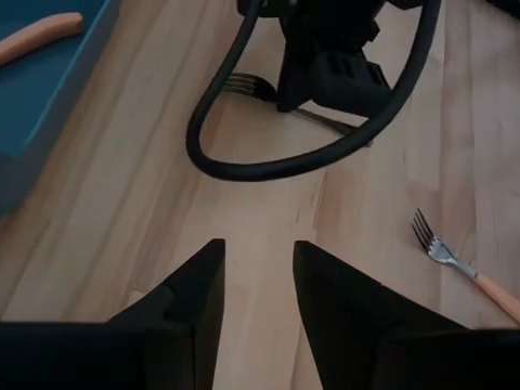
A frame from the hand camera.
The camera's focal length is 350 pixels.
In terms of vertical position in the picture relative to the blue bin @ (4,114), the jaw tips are further down.
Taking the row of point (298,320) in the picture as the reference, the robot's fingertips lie above it.
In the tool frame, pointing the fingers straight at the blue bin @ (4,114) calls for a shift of 18 cm to the left and 3 cm up.
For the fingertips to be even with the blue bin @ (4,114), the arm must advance 16 cm.
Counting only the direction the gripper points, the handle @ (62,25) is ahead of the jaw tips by 21 cm.
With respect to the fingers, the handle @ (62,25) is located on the left.
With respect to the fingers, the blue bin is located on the left.
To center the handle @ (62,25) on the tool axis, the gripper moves 15 cm to the left and 9 cm up.
